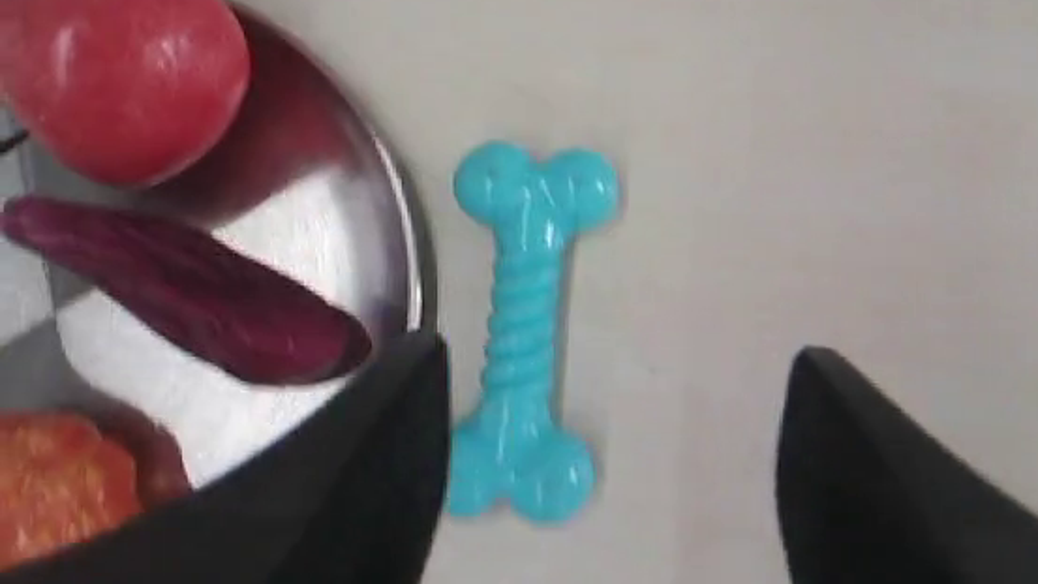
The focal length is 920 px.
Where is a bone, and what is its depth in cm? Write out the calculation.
Position in the image: (524, 331)
Opposite edges: (509, 508), (539, 160)
Apparent span = √((539 - 509)² + (508 - 160)²) = 349 px
Real span ≈ 11.9 cm
Depth = focal length × real span / apparent span = 920 × 11.9 / 349 = 31.4 cm
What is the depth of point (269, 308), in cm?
30.5
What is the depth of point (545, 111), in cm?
35.5
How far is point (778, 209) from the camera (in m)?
0.351
